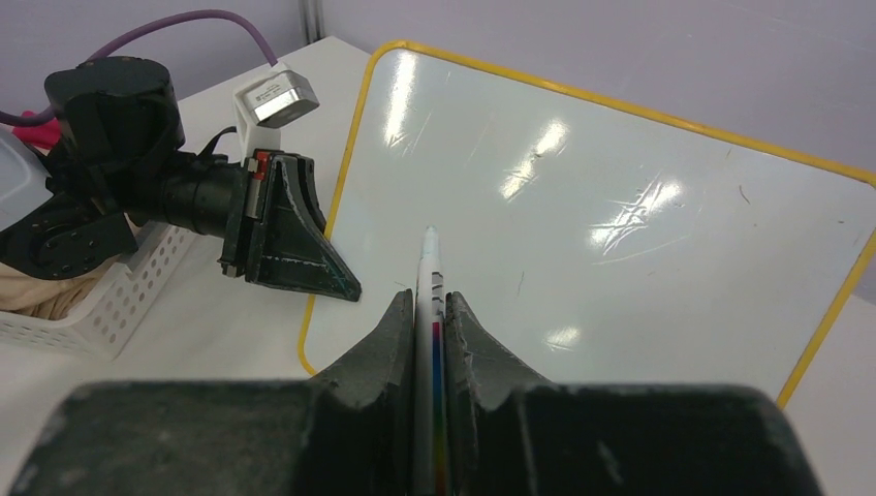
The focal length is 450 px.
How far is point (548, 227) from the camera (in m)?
0.311
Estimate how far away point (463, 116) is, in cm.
31.8
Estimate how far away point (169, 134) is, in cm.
30.5
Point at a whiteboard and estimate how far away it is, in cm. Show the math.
Location: (652, 247)
Endpoints: (335, 199), (828, 326)
Span in pixels = √((828 - 335)² + (326 - 199)²) = 509 px
True span ≈ 34.2 cm
Distance = focal length × true span / span in pixels = 450 × 34.2 / 509 = 30.2 cm
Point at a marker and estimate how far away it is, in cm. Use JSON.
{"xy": [430, 431], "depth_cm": 9.9}
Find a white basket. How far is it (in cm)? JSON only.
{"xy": [92, 333], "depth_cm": 36.2}
